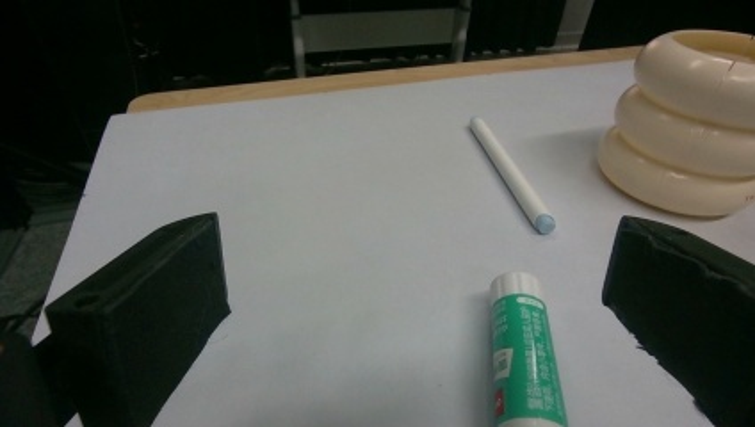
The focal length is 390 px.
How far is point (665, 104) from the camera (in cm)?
23.5
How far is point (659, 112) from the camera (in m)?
0.240
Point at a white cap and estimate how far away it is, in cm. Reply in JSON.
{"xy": [515, 281], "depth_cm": 18.1}
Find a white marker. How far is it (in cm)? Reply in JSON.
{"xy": [536, 210], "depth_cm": 24.4}
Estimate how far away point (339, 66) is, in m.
2.058
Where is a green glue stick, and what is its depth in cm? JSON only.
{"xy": [527, 406], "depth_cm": 13.5}
